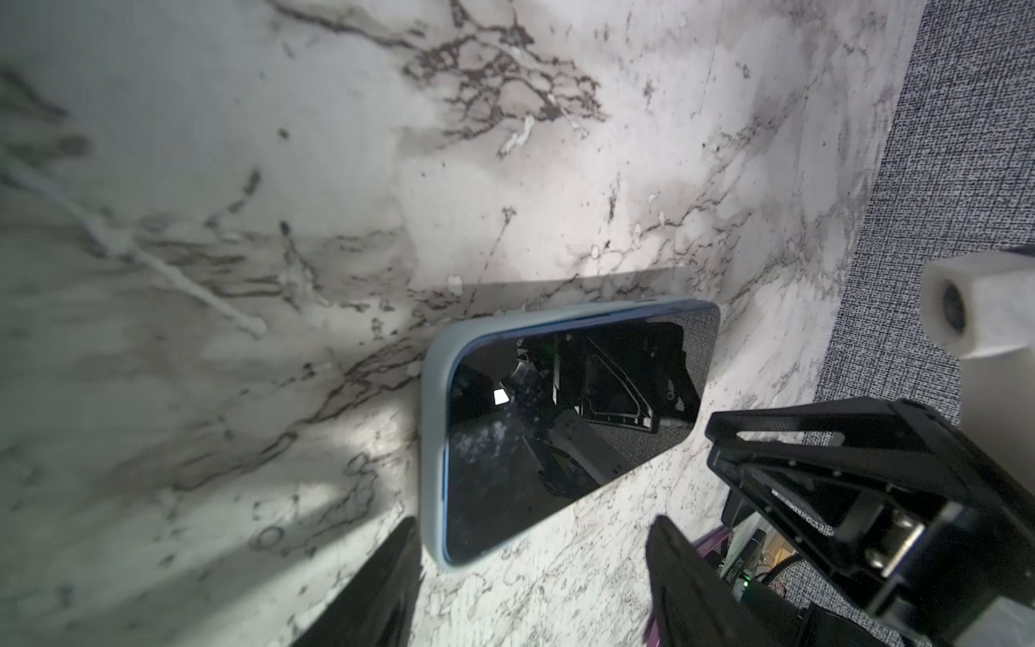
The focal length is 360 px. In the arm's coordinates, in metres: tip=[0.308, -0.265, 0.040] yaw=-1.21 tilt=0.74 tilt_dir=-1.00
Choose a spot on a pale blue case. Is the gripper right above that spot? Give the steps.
Pale blue case: at (432, 448)
Going straight down, the gripper lands at: (482, 496)
Offset right in the image: about -0.012 m
Offset up in the image: about 0.019 m
Image right, in the arm's axes = (cos(yaw), sin(yaw)) = (cos(-1.21), sin(-1.21)) = (0.353, -0.936)
Image up, in the arm's axes = (-sin(yaw), cos(yaw)) = (0.936, 0.353)
Move = offset right * image right + offset up * image up = -0.012 * (0.353, -0.936) + 0.019 * (0.936, 0.353) = (0.014, 0.018) m
Goal = tip + move = (0.308, -0.265) + (0.014, 0.018) = (0.322, -0.247) m
Distance to move = sqrt(0.014^2 + 0.018^2) = 0.023 m
Lined up (within 0.02 m)? 0.023 >= 0.02, so no
